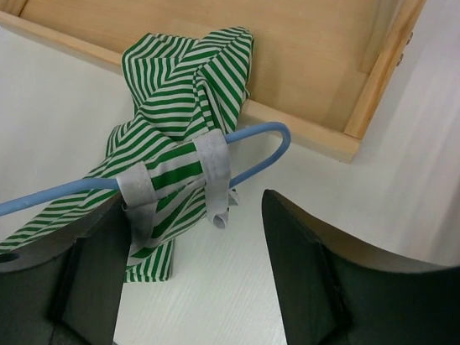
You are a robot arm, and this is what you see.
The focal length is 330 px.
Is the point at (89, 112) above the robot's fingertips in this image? Yes.
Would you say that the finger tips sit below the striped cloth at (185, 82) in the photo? Yes.
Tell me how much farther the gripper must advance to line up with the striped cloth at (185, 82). 186 millimetres from the fingertips.
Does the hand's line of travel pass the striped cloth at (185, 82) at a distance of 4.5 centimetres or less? No.
